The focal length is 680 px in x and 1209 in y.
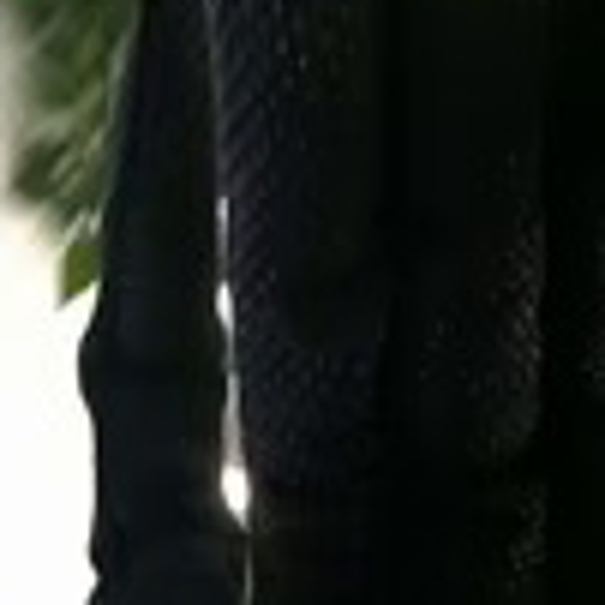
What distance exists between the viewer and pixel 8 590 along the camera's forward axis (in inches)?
100.45

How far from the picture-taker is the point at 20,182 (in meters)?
2.367

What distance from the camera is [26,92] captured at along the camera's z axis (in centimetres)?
237.2

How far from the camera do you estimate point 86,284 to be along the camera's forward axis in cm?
248.9

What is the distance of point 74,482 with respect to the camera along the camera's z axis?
98.78 inches

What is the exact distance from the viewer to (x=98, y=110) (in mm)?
2385
